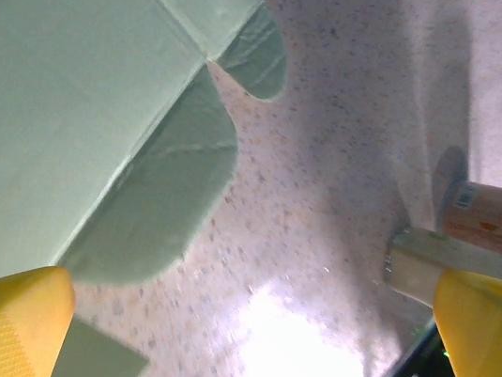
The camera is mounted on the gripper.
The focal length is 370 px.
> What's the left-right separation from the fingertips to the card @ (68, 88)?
left by 0.059 metres
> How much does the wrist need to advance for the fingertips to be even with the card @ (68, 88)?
0.044 metres
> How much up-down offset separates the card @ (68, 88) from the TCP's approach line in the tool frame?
up by 0.039 metres
